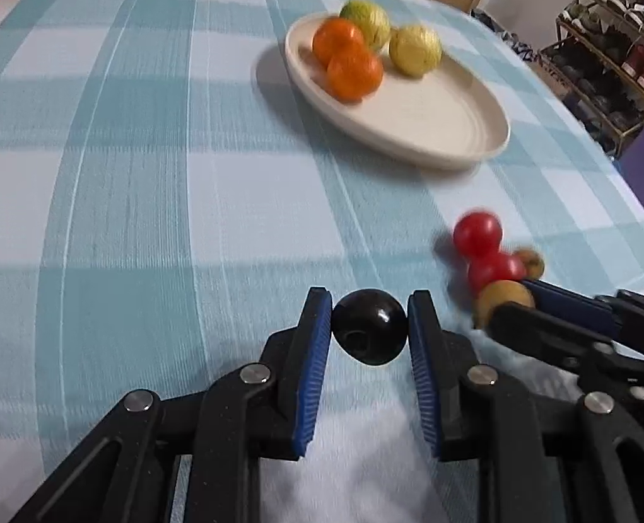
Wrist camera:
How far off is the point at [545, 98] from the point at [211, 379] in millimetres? 591
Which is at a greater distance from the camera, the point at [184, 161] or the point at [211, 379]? point at [184, 161]
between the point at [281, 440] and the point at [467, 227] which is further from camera point at [467, 227]
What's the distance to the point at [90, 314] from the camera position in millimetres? 164
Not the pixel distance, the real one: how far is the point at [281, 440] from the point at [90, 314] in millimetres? 139
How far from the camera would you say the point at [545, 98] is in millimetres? 487
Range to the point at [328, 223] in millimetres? 228
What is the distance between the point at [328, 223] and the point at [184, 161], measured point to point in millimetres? 97
